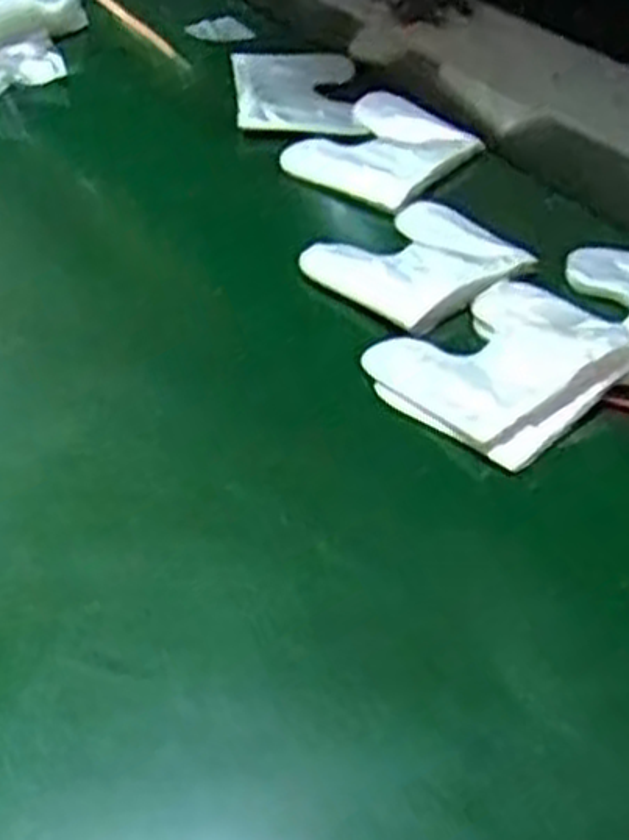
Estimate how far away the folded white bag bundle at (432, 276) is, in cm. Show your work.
Endpoints: (297, 264), (536, 260)
Real size ≈ 15.0 cm
Size in pixels = √((536 - 297)² + (264 - 260)²) = 239 px
Focal length ≈ 1180 px
Depth = focal length × real size / size in pixels = 1180 × 15.0 / 239 = 74.1 cm
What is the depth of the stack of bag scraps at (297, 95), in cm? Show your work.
Endpoints: (232, 74), (354, 74)
Real size ≈ 9.1 cm
Size in pixels = 354 - 232 = 122 px
Depth = focal length × real size / size in pixels = 1180 × 9.1 / 122 = 88.0 cm
